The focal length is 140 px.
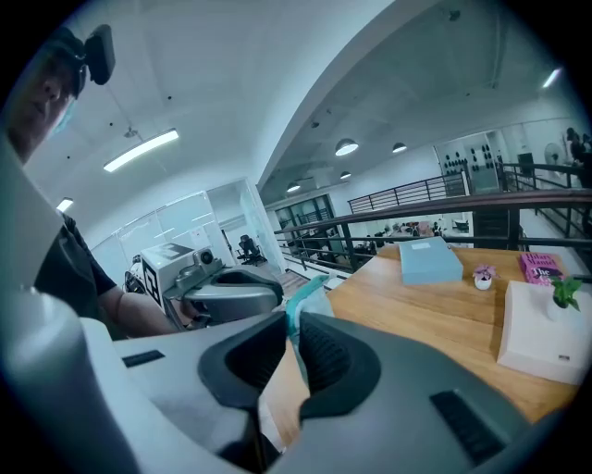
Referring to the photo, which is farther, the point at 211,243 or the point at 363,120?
the point at 363,120

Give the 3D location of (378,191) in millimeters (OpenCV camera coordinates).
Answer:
(3970, -2474, 5927)

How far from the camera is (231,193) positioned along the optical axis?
4.70 metres

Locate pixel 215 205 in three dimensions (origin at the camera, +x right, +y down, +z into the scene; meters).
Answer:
(-2.884, -1.333, 4.464)

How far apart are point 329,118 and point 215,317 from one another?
4541 mm

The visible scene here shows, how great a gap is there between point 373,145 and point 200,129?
618.5 cm

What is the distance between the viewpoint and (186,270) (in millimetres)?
146

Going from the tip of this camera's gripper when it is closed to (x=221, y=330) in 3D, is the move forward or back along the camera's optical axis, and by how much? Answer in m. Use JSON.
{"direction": "back", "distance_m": 0.039}

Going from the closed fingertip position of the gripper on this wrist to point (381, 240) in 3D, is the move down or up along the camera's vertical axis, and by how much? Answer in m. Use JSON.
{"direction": "up", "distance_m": 0.072}

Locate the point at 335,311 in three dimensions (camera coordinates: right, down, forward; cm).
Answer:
(15.4, 27.2, 50.8)

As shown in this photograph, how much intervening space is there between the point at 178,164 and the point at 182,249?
340.5cm

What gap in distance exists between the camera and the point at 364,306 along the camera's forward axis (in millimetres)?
466

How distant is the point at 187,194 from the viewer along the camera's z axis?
229.3cm

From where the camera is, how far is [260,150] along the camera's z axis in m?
2.12

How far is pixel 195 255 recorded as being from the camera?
0.16 m

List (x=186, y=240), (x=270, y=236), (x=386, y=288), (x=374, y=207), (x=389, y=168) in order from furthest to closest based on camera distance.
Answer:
1. (x=374, y=207)
2. (x=389, y=168)
3. (x=270, y=236)
4. (x=186, y=240)
5. (x=386, y=288)

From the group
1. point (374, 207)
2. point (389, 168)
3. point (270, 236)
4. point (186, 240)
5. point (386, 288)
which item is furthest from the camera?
point (374, 207)

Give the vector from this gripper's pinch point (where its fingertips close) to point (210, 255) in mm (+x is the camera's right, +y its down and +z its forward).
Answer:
(-114, -34, 72)

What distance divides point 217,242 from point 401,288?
2.92 meters

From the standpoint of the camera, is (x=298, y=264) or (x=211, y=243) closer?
(x=211, y=243)

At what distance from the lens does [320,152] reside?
4988mm

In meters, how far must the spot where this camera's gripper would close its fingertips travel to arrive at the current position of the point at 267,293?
0.03

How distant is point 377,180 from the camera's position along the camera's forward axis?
5.72 metres

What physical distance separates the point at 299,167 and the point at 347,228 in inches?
207.05

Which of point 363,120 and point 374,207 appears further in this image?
point 374,207

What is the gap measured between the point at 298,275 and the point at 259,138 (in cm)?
266.9

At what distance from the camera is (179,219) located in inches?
88.61
